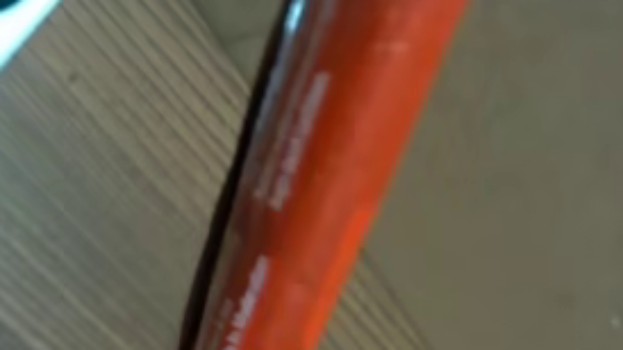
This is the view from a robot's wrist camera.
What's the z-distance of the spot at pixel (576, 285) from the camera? Seen from the camera, the spot at pixel (576, 285) lies at a depth of 35cm.
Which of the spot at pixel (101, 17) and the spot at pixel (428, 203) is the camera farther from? Between the spot at pixel (101, 17) and the spot at pixel (428, 203), the one lying at greater depth is the spot at pixel (428, 203).
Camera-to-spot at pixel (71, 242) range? The distance from the camera to the spot at pixel (71, 242) comes out to 26cm.
